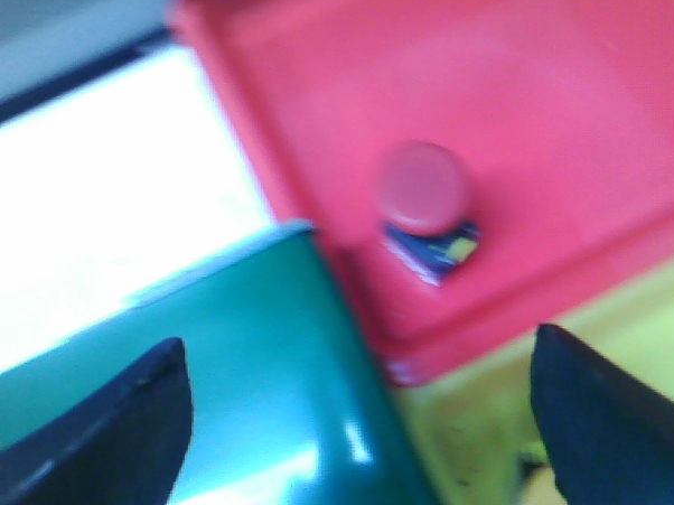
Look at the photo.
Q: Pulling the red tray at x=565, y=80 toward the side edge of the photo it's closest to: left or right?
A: right
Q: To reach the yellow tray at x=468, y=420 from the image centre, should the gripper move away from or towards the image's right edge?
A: towards
